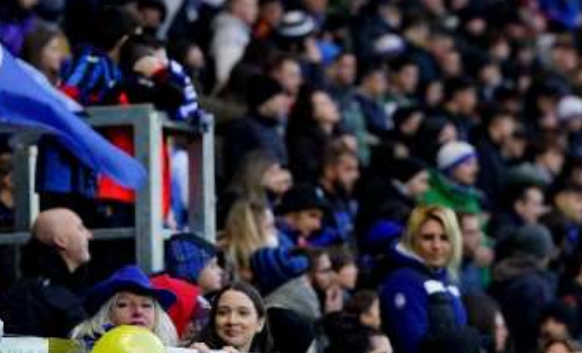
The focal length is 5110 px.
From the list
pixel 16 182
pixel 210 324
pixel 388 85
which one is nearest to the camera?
pixel 210 324

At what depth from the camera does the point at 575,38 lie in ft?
155

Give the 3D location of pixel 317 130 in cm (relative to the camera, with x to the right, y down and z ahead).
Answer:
(16, -27, 2973)

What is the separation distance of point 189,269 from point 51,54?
2819 mm

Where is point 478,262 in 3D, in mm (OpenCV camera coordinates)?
(1074, 490, 29211)

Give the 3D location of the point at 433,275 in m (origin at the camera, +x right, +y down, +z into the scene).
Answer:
(0.65, 0.45, 23.23)

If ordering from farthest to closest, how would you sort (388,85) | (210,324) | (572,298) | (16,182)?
(388,85) > (572,298) > (16,182) > (210,324)

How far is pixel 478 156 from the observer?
114 ft

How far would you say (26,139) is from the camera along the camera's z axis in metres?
22.7

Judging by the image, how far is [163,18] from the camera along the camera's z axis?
3079 cm

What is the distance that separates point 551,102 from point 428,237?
17.1 metres

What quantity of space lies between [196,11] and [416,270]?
10688 millimetres

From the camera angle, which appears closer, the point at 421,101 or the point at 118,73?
the point at 118,73

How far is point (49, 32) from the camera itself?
81.6 feet

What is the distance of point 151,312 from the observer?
18489mm

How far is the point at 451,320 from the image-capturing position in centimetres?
2262

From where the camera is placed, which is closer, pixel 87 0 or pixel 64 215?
pixel 64 215

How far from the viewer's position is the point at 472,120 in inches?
1437

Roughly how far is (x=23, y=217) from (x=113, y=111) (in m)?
0.61

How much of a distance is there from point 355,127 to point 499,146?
8.86ft

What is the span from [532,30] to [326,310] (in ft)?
74.6

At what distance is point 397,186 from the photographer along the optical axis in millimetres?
29158

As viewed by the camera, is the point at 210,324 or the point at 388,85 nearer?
the point at 210,324
